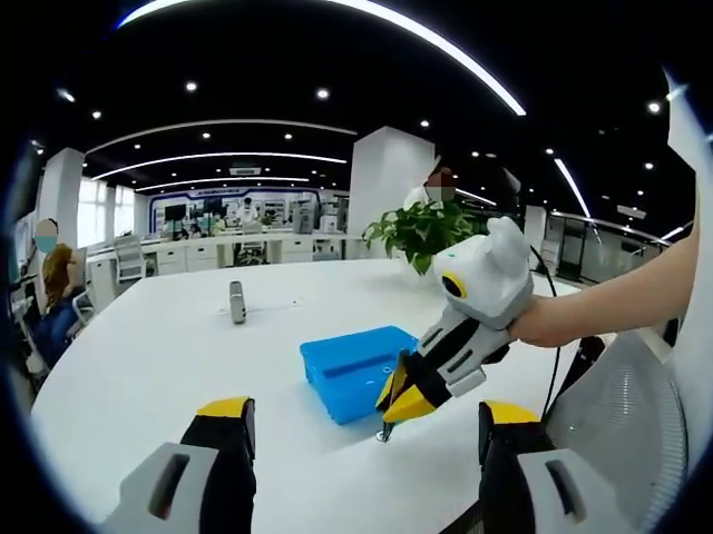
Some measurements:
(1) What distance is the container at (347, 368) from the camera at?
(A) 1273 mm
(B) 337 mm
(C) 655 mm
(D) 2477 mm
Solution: B
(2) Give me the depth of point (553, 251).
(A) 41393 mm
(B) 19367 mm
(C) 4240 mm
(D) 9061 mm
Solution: C
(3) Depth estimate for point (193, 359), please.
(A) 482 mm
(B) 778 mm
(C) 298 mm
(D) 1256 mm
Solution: C
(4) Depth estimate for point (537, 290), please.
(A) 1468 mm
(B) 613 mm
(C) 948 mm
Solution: C
